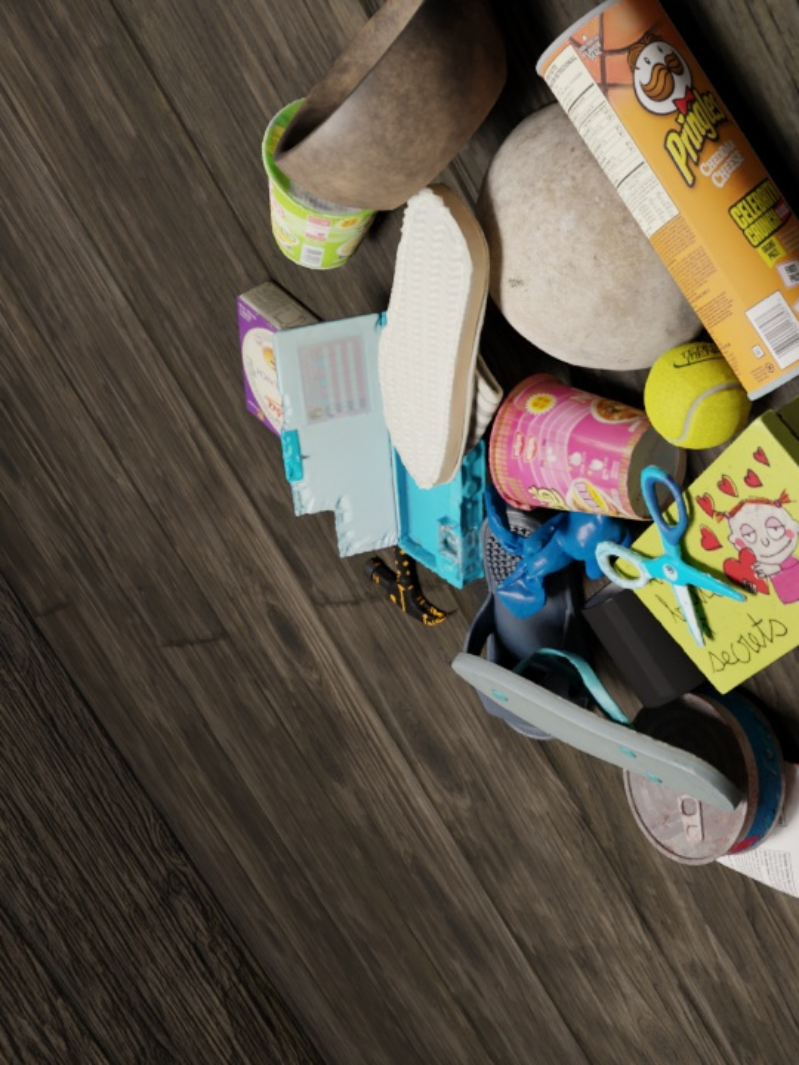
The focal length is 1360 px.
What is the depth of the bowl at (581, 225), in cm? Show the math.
Opposite edges: (500, 145), (645, 370)
True span ≈ 16.8 cm
Apparent span = √((645 − 500)² + (370 − 145)²) = 268 px
Distance from the camera = focal length × true span ÷ apparent span = 1360 × 16.8 ÷ 268 = 85.3 cm
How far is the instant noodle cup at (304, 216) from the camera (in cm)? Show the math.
Opposite edges: (264, 131), (348, 261)
True span ≈ 11.4 cm
Apparent span = √((348 − 264)² + (261 − 131)²) = 155 px
Distance from the camera = focal length × true span ÷ apparent span = 1360 × 11.4 ÷ 155 = 100.0 cm
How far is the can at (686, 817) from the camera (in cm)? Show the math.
Opposite edges: (703, 692), (703, 865)
True span ≈ 13.2 cm
Apparent span = 865 − 692 = 173 px
Distance from the camera = focal length × true span ÷ apparent span = 1360 × 13.2 ÷ 173 = 103.8 cm
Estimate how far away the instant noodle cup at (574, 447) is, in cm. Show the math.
Opposite edges: (487, 452), (683, 452)
True span ≈ 13.5 cm
Apparent span = 683 − 487 = 196 px
Distance from the camera = focal length × true span ÷ apparent span = 1360 × 13.5 ÷ 196 = 93.7 cm
